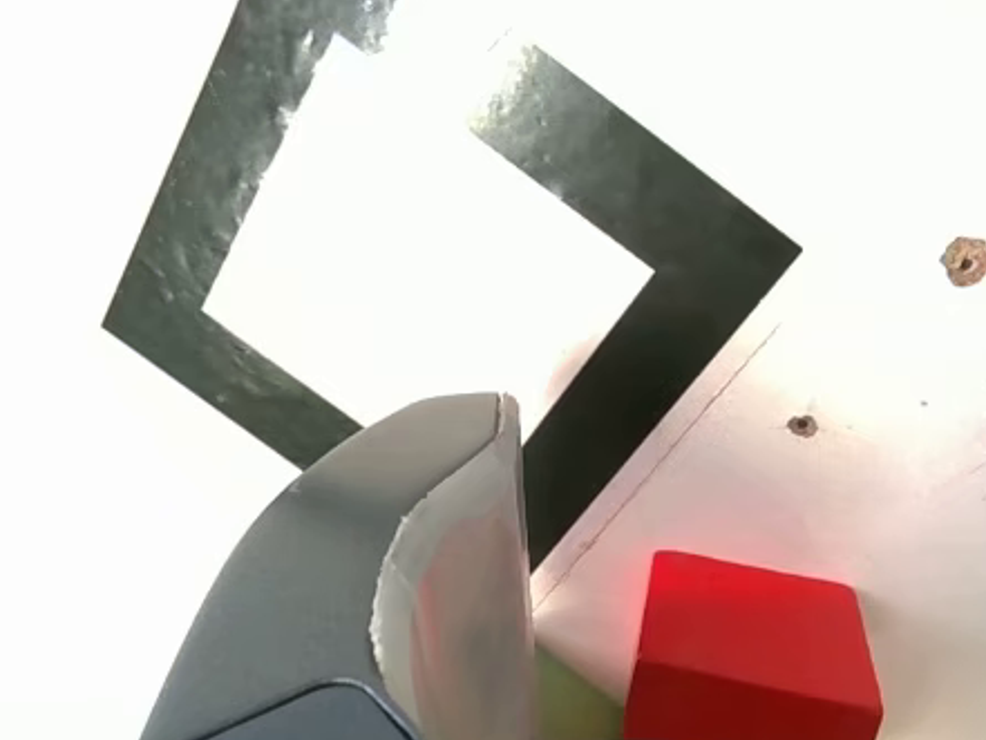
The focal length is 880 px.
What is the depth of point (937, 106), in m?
0.138
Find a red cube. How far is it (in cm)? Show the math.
Position in the image: (752, 660)
Opposite edges: (641, 644), (877, 691)
Size in the image = sqrt((877 - 641)^2 + (691 - 644)^2) = 241 px
Actual size: about 3.9 cm
Depth = focal length * actual size / size in the image = 880 * 3.9 / 241 = 14.2 cm
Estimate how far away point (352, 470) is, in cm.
10.0
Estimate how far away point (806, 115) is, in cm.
14.2
